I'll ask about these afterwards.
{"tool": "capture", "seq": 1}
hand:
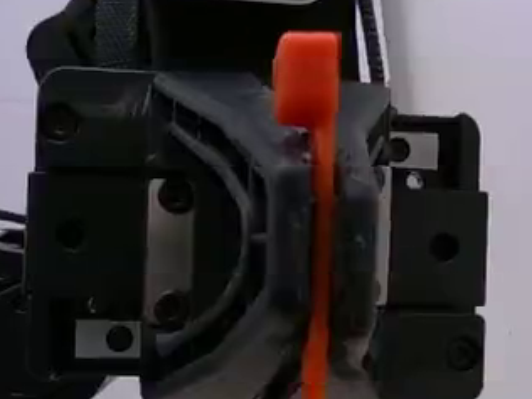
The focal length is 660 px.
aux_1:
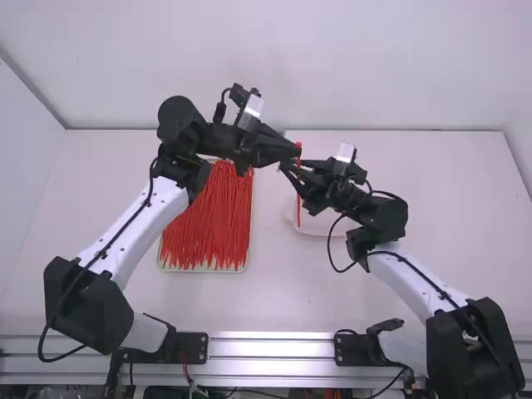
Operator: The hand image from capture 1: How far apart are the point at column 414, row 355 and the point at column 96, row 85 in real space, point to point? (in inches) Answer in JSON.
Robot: {"result_in": 3.6}
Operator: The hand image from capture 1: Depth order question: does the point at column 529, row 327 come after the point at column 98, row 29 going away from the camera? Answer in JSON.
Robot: {"result": true}
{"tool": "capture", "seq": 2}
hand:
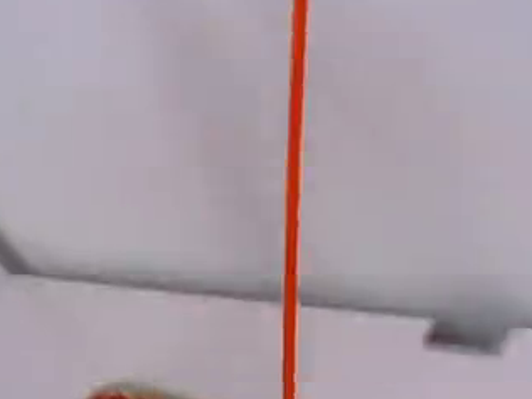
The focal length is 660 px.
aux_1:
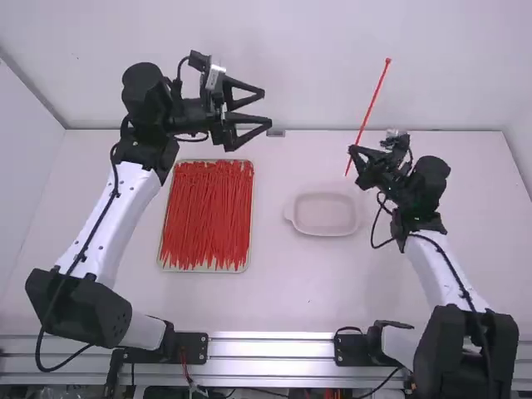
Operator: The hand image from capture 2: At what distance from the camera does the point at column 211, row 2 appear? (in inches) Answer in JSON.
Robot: {"result_in": 19.5}
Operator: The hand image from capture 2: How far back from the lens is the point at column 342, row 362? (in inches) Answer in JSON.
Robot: {"result_in": 21.4}
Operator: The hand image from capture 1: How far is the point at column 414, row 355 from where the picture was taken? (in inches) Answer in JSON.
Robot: {"result_in": 5.7}
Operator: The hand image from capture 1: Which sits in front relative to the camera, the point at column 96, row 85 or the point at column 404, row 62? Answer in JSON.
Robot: {"result": "point at column 96, row 85"}
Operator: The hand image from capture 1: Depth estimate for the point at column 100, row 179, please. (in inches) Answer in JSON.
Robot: {"result_in": 5.8}
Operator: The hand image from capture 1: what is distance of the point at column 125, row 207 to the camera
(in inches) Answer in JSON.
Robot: {"result_in": 5.9}
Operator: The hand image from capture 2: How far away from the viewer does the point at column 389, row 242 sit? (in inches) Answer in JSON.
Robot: {"result_in": 21.4}
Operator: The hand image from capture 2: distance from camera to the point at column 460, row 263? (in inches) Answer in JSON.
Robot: {"result_in": 20.1}
